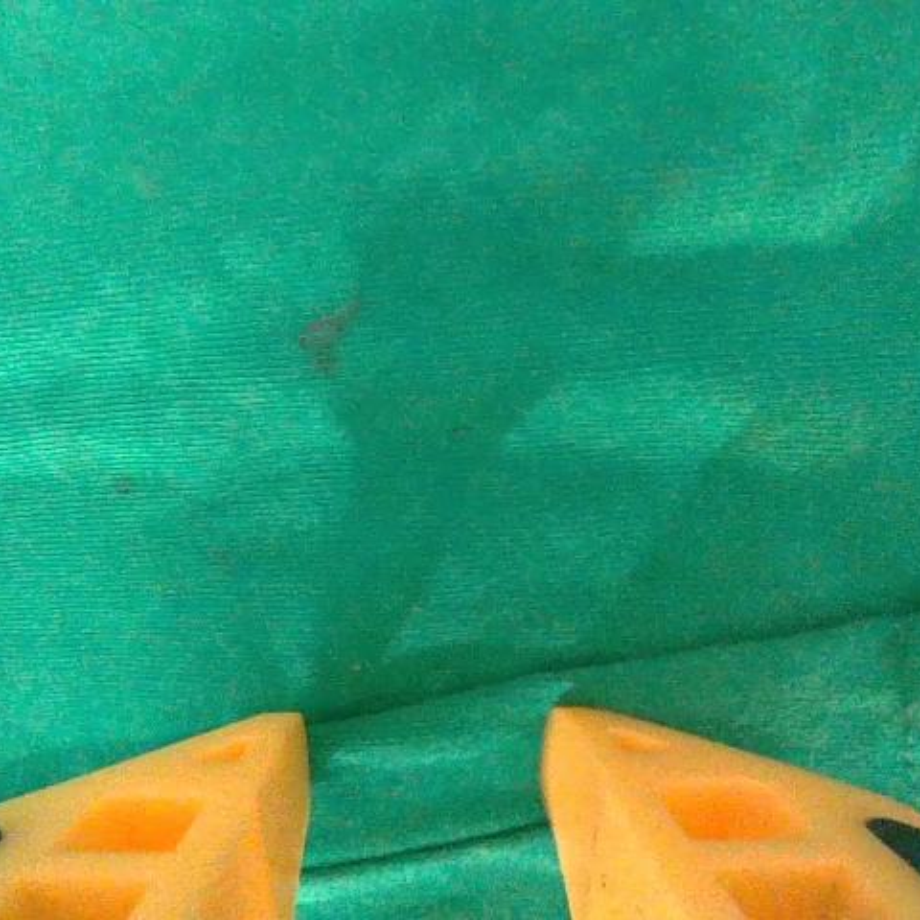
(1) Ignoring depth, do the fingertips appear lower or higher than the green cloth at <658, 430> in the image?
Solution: In the image, the fingertips appear lower than the green cloth at <658, 430>.
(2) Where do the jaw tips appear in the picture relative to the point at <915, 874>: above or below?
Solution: In the picture, the jaw tips are above the point at <915, 874>.
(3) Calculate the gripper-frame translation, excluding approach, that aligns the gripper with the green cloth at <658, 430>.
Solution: 2.3 centimeters right and 4.2 centimeters up to line up with the green cloth at <658, 430>.
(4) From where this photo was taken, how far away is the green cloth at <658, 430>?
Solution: About 7.7 centimeters.
